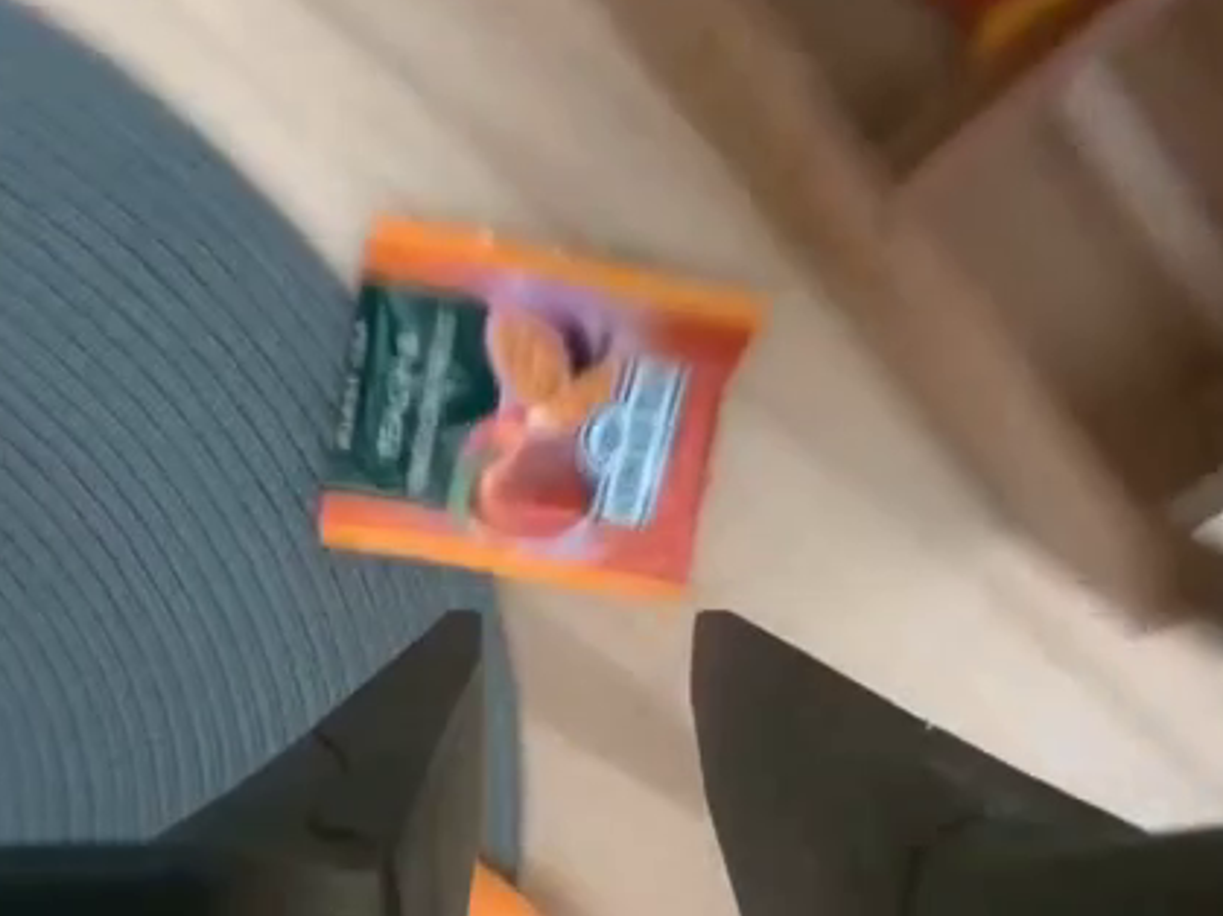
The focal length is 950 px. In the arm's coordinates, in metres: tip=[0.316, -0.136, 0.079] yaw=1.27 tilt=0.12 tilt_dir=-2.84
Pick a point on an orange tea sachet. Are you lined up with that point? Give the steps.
Orange tea sachet: pixel (547, 357)
Going straight down, the gripper lands at: (588, 474)
Gap right in the picture ≈ -0.008 m
Gap up in the picture ≈ 0.023 m
Picture right, in the arm's axes = (cos(yaw), sin(yaw)) = (cos(1.27), sin(1.27)) = (0.296, 0.955)
Picture up, in the arm's axes = (-sin(yaw), cos(yaw)) = (-0.955, 0.296)
Move = gap right * picture right + gap up * picture up = -0.008 * (0.296, 0.955) + 0.023 * (-0.955, 0.296) = (-0.024, -0.001) m
Target = tip + move = (0.316, -0.136) + (-0.024, -0.001) = (0.292, -0.137) m
Length of the move = sqrt((-0.024)^2 + (-0.001)^2) = 0.024 m
Lined up (within 0.02 m)? 0.024 >= 0.02, so no
